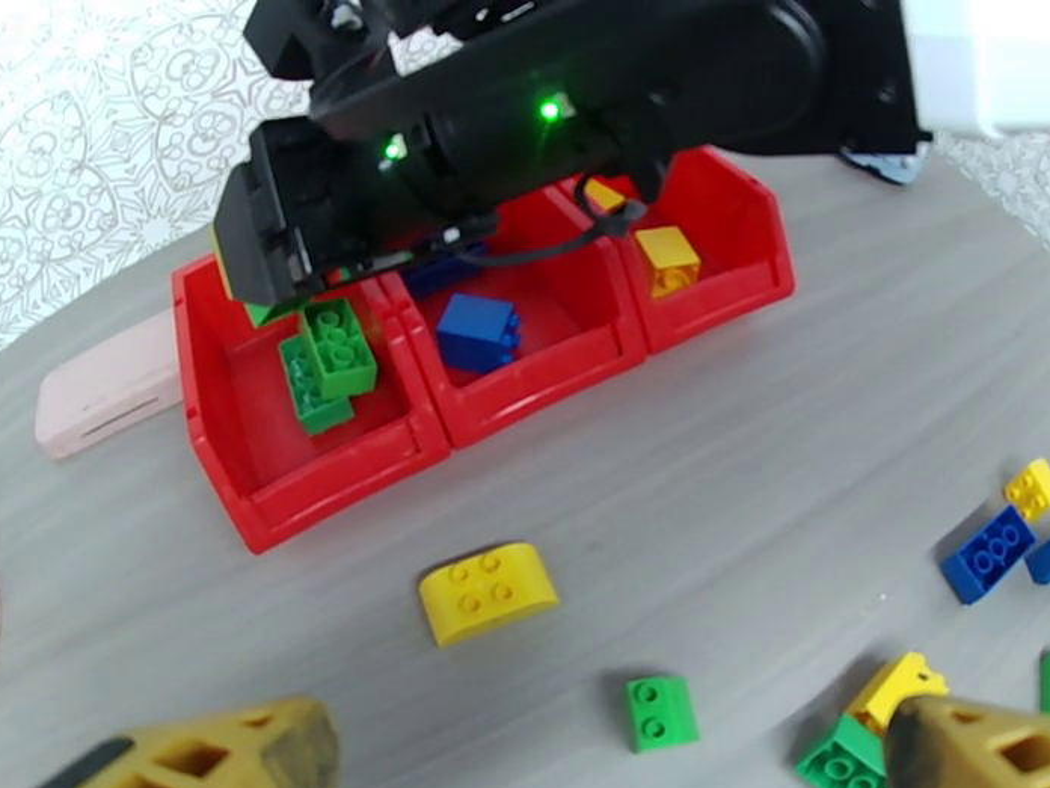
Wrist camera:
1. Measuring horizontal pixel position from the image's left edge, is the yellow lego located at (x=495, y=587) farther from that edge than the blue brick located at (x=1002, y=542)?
no
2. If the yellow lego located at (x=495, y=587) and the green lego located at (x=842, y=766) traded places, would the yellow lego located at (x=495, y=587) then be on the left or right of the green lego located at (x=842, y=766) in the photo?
right
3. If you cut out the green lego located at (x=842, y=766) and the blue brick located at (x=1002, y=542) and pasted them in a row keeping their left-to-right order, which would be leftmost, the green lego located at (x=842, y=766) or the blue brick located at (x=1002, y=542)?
the green lego
